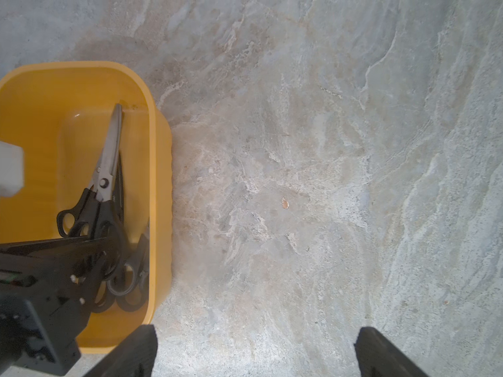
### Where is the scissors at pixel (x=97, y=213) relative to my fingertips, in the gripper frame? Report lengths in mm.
You'd move 185 millimetres left, 31 millimetres down and 164 millimetres forward.

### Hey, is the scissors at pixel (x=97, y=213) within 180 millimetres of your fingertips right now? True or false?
false

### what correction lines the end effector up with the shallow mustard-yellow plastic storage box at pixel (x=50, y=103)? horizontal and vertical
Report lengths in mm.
Adjust 226 millimetres left and 76 millimetres up.

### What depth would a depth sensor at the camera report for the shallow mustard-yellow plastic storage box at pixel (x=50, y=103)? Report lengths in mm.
Around 243 millimetres.

